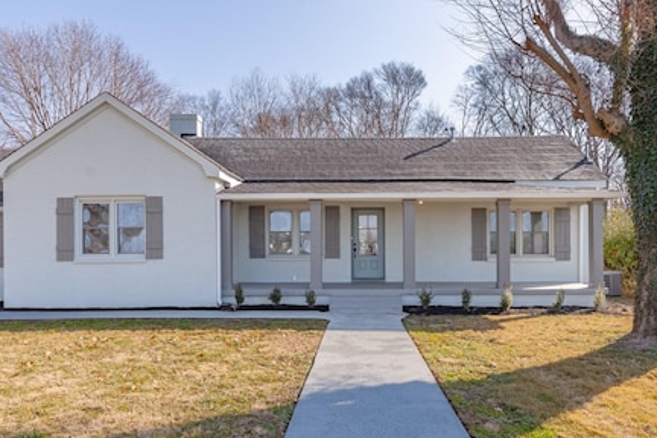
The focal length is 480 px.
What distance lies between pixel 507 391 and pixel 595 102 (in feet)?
21.3

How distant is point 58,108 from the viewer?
27.1 m

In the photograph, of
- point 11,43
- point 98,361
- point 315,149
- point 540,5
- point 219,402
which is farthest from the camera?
point 11,43

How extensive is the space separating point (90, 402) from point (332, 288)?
7777 mm

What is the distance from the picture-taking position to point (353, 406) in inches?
190

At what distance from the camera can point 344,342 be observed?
776cm

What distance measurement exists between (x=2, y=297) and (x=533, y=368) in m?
12.0

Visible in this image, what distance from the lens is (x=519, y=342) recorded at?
8142 mm

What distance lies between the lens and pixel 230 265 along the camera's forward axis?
11607 mm

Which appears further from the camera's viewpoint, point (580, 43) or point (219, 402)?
point (580, 43)

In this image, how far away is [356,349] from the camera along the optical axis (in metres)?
7.37

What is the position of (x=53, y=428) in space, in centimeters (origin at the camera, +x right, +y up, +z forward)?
(-247, -188, 412)

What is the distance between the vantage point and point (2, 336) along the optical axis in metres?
8.01

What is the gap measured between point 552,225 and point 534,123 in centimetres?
2065

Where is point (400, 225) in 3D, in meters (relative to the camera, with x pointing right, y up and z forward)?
(1.95, -0.20, 13.54)

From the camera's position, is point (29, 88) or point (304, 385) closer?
point (304, 385)

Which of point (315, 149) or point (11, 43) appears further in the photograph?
point (11, 43)

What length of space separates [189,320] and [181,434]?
584cm

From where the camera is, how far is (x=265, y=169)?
1435cm

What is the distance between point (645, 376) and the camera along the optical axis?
6283mm

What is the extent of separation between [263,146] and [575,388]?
1189cm

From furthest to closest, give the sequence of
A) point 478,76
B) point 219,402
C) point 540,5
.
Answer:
point 478,76
point 540,5
point 219,402

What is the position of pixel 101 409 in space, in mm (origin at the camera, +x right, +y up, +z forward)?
(-2262, -1896, 4581)
